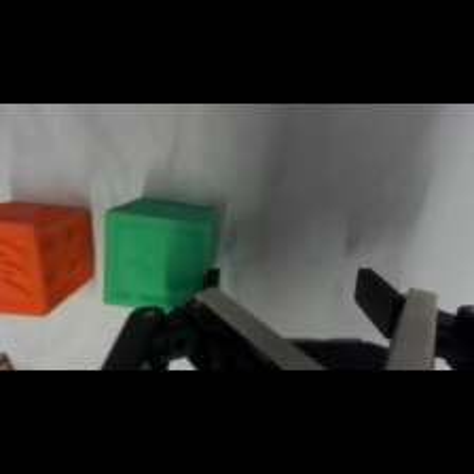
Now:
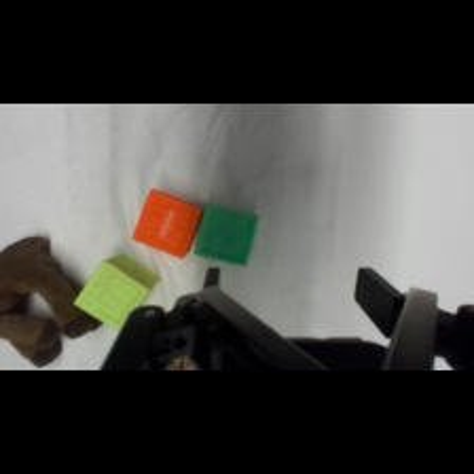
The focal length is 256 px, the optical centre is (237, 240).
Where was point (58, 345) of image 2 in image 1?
out of view
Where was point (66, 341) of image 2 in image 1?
out of view
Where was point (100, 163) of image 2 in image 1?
out of view
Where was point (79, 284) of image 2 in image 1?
out of view
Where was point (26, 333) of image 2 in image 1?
out of view
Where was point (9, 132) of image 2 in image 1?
out of view
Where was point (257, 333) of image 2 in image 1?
on the gripper
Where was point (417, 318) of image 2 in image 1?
on the gripper
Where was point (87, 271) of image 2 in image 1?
out of view
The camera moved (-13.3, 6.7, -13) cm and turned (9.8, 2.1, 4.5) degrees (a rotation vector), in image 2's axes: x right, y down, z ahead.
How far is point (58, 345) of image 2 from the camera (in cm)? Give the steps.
Match in image 1: out of view, so can't triangulate
Depth ≈ 29.9 cm
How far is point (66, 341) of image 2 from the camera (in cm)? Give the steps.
Match in image 1: out of view, so can't triangulate
Depth ≈ 30.5 cm
